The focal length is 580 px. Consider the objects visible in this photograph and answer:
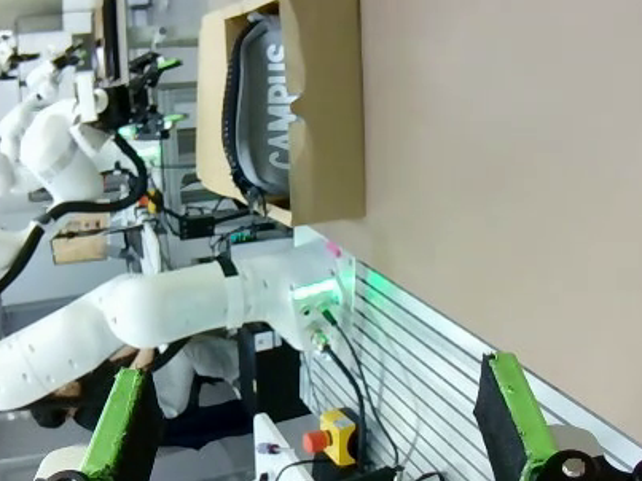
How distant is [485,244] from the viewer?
1.466 ft

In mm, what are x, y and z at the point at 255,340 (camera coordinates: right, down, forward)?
(-265, 410, 2356)

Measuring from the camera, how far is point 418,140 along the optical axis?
507 millimetres

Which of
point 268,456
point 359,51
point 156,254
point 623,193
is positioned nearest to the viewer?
point 623,193

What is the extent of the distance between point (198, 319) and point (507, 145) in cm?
61.9

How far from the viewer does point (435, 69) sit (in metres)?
0.47

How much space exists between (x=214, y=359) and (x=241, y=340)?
1.381ft

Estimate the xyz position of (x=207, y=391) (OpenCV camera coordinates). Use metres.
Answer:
(-0.608, 0.821, 3.052)

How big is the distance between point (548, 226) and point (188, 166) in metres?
2.25

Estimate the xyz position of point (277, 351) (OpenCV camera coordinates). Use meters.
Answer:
(-0.174, 0.457, 2.367)

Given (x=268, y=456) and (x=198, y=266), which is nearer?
(x=198, y=266)

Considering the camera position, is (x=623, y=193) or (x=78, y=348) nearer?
(x=623, y=193)

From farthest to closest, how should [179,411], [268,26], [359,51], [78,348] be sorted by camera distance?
1. [179,411]
2. [78,348]
3. [268,26]
4. [359,51]

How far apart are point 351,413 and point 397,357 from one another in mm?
214

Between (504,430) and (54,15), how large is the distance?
555.9 centimetres

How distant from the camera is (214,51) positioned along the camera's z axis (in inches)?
29.05

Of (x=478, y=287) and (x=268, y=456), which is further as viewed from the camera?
(x=268, y=456)

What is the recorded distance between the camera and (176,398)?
114.26 inches

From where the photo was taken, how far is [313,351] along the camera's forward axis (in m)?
1.01

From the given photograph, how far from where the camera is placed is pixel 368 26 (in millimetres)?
548

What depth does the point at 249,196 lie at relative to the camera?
0.65 m

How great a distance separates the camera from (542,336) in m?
0.40

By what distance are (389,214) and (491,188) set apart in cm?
15.5
